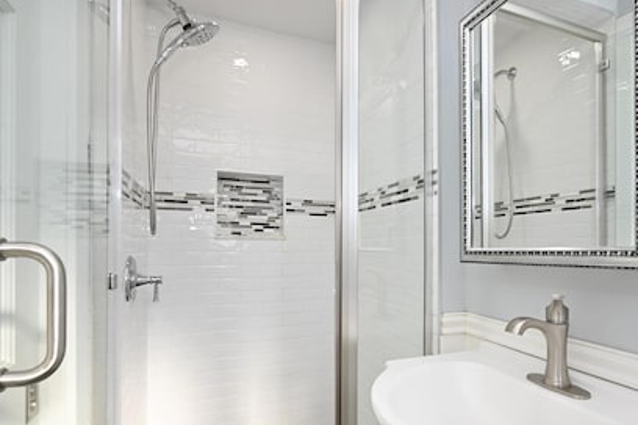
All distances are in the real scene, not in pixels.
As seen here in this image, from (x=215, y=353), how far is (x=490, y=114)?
1586 mm

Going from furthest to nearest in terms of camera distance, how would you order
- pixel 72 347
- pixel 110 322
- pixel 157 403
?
pixel 157 403
pixel 110 322
pixel 72 347

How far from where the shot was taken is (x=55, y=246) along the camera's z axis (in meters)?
0.76

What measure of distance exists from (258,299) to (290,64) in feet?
3.89

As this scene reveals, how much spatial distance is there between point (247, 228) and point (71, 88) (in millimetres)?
1154

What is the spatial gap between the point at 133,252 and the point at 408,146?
108cm

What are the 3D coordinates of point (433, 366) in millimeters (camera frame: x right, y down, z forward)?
(298, 397, 924)

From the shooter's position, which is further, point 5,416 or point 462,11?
point 462,11

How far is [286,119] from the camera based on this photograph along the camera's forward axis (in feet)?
6.76

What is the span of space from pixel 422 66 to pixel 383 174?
40 centimetres

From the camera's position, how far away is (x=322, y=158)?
6.81 ft

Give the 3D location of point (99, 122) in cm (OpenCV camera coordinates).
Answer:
(-55, -22, 111)

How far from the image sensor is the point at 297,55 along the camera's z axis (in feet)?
6.73

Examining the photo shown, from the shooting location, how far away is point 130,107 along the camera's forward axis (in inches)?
60.1

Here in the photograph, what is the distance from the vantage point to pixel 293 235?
2.02m

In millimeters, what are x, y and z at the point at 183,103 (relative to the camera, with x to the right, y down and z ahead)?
(-596, -485, 1941)

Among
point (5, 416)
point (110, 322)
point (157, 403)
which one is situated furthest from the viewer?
point (157, 403)

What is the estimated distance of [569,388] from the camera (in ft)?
2.40

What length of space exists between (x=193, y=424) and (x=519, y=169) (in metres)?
1.77

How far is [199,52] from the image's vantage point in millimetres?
1977

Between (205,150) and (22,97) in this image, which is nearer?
(22,97)

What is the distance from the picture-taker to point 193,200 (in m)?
1.93
